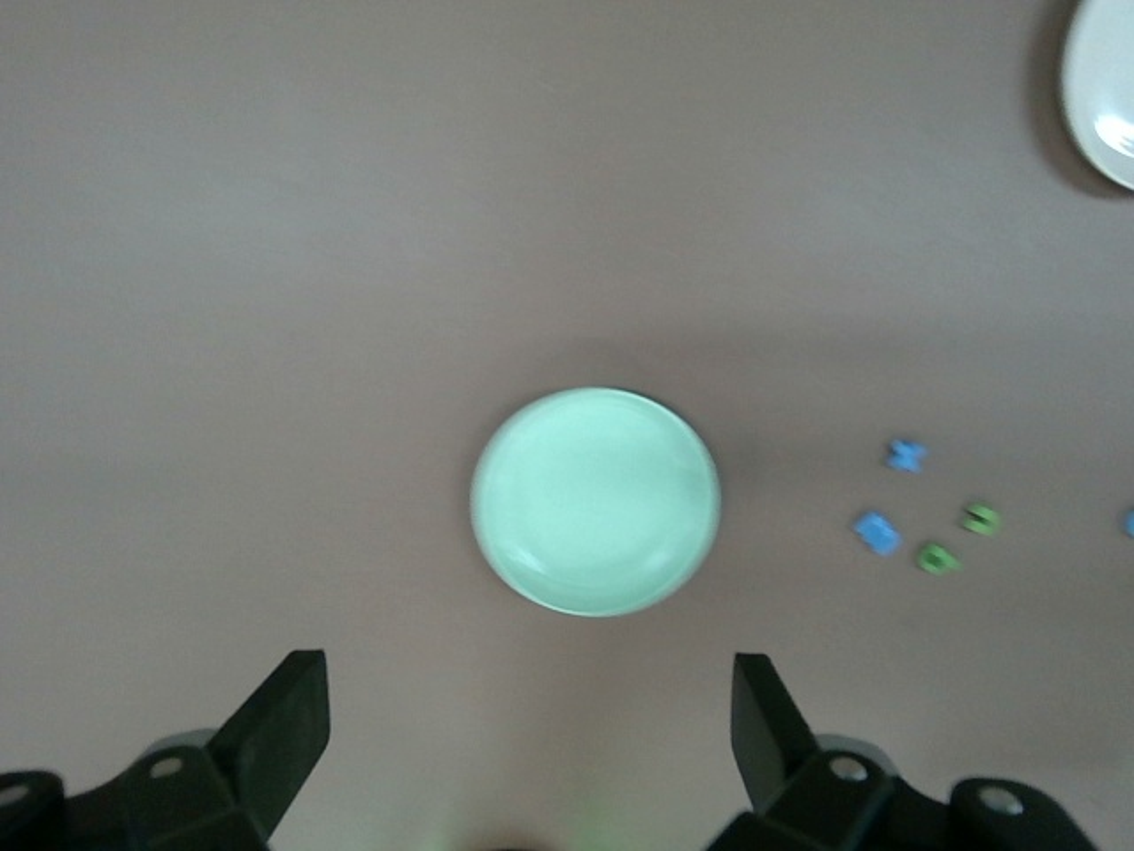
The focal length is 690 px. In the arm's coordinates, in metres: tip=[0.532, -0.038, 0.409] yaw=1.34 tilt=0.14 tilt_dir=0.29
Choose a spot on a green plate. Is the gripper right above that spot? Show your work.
Green plate: at (596, 491)
Spot straight below the gripper: (525, 410)
Gap right in the picture ≈ 0.058 m
Gap up in the picture ≈ -0.078 m
Picture right, in the arm's axes = (cos(yaw), sin(yaw)) = (cos(1.34), sin(1.34)) = (0.229, 0.973)
Picture up, in the arm's axes = (-sin(yaw), cos(yaw)) = (-0.973, 0.229)
Move = gap right × picture right + gap up × picture up = 0.058 × (0.229, 0.973) + (-0.078) × (-0.973, 0.229) = (0.089, 0.039) m
Goal = tip + move = (0.532, -0.038) + (0.089, 0.039) = (0.621, 0.001) m
Length of the move = √(0.089² + 0.039²) = 0.097 m
Lined up (within 0.02 m)? 0.097 ≥ 0.02, so no
